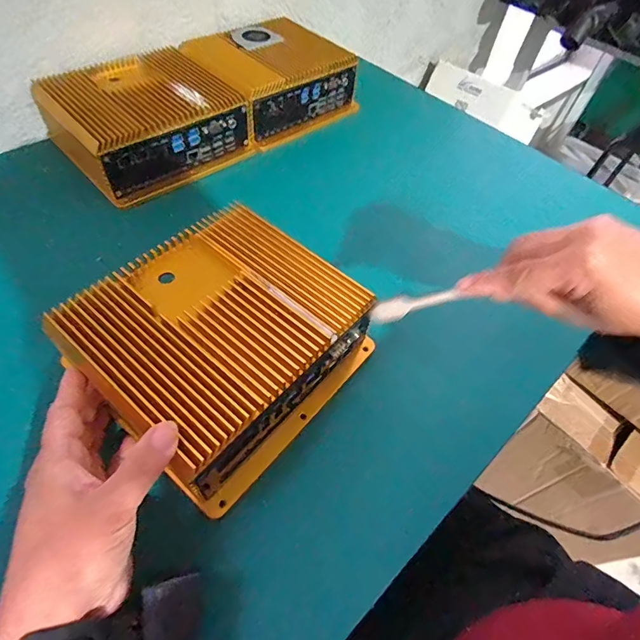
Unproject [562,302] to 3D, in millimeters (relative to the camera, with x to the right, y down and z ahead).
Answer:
(155, -11, 266)

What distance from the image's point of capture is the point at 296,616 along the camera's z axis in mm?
270

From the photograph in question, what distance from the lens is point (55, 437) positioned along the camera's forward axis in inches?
9.00

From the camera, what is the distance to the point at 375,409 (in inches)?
13.88

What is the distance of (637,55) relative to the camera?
866mm

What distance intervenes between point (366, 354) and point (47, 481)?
23.8cm

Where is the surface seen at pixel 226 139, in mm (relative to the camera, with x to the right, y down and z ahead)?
(-113, -218, 502)

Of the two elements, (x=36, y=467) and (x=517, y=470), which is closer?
(x=36, y=467)

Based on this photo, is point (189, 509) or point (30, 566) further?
point (189, 509)

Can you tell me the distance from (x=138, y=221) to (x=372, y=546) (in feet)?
1.742

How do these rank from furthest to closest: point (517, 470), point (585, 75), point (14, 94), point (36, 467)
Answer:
point (585, 75)
point (517, 470)
point (14, 94)
point (36, 467)

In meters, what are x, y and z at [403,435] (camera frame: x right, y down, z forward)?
(0.070, 0.097, 0.346)

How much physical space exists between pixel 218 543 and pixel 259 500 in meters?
0.041

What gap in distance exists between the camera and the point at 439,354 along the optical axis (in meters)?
0.355

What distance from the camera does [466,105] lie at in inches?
36.73

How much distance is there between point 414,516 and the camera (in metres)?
0.324

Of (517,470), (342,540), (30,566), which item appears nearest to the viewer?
(30,566)

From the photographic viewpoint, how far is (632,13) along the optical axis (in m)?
0.810

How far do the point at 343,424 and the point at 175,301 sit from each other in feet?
0.556

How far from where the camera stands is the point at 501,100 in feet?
2.910

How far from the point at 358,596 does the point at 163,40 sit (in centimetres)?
65.2

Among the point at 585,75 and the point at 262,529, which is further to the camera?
the point at 585,75

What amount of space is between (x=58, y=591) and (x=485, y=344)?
0.313m
